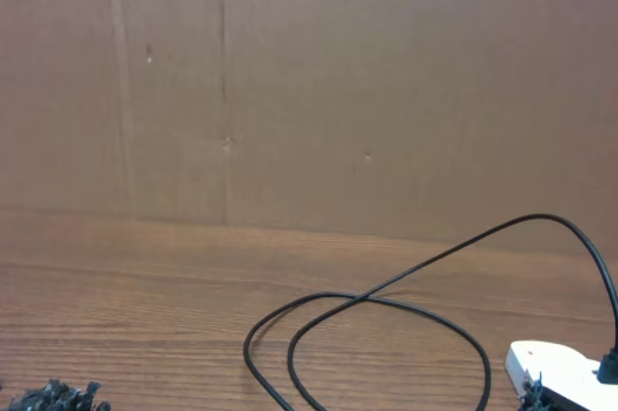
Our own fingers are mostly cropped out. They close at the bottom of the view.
Question: Distance from the end of the fingers to the white adapter block, please. I need it in centimeters. A rough figure will do.
Answer: 27 centimeters.

